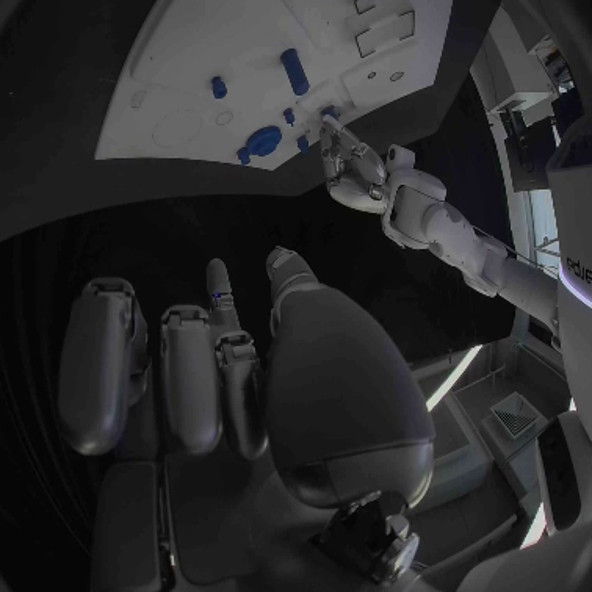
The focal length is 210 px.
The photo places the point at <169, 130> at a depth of 19.3 centimetres.
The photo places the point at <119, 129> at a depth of 14.2 centimetres.
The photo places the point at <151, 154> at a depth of 21.1 centimetres.
